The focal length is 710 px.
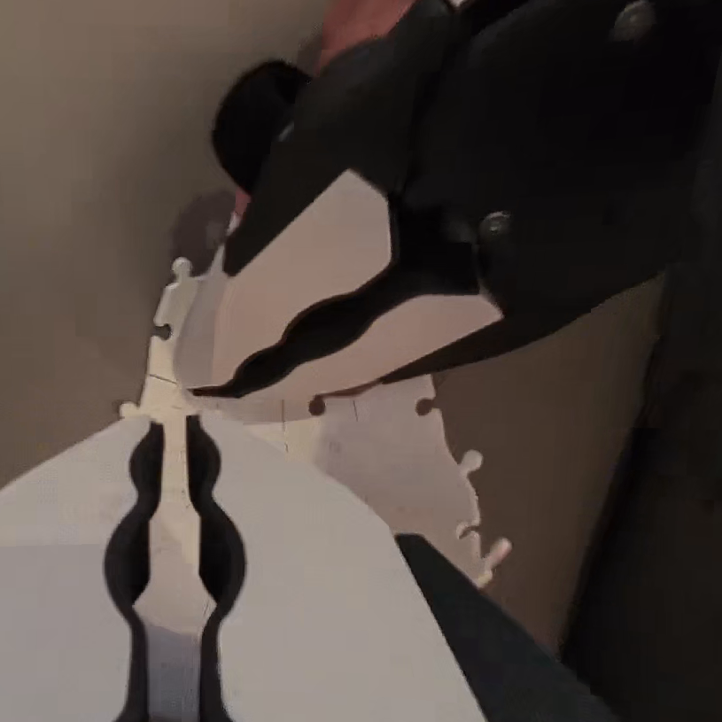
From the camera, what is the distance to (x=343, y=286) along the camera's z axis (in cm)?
18.8

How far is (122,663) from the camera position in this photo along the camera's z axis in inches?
2.69

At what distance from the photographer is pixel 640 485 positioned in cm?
35.7

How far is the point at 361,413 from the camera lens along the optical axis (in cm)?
24.3

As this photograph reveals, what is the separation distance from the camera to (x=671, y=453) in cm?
35.2

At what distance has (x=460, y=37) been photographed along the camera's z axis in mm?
150

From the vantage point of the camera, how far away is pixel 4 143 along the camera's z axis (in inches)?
7.76

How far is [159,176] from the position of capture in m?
0.227

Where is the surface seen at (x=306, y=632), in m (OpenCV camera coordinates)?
(-0.007, 0.031, 0.077)

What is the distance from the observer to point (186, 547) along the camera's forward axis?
228 millimetres
